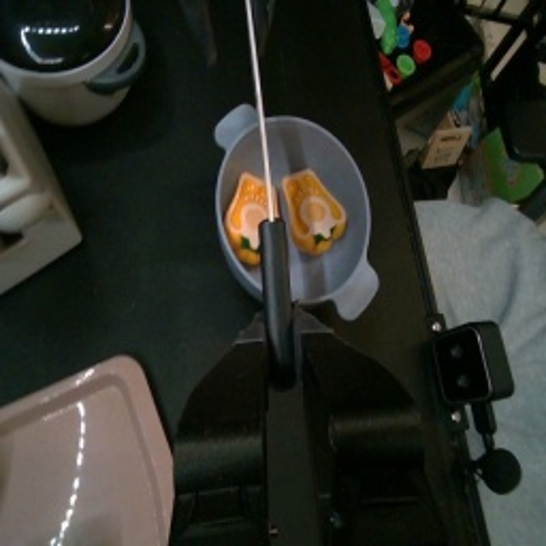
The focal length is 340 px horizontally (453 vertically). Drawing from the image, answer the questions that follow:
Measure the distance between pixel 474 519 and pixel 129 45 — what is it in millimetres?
401

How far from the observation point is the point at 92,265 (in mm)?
266

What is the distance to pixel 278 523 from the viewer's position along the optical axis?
24.5 cm

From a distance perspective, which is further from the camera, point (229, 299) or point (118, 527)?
point (229, 299)

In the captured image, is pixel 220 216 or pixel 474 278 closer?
pixel 220 216

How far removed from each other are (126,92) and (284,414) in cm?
25.9

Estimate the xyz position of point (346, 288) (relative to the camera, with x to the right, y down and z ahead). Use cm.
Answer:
(5.2, 0.8, 24.3)

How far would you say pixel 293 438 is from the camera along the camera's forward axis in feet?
0.856

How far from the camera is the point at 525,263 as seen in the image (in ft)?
1.547

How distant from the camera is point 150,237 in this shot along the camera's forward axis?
28.0 centimetres

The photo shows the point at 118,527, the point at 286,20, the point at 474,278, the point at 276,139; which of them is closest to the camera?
the point at 118,527

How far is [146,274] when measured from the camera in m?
0.272

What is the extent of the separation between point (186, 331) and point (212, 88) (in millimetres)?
181

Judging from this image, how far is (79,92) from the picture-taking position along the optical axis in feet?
0.850

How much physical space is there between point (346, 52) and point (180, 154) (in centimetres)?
20.6

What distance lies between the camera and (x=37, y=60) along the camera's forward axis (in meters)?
0.240

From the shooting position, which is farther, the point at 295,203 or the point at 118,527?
the point at 295,203

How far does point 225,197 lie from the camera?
0.255m

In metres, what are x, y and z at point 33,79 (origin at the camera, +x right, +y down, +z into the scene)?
(-0.176, -0.107, 0.241)

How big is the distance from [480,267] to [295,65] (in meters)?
0.339

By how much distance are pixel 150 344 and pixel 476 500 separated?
0.284 metres

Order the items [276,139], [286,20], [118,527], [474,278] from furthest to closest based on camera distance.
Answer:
[474,278] > [286,20] > [276,139] > [118,527]

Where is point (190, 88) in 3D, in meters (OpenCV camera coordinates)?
(-0.081, -0.135, 0.322)
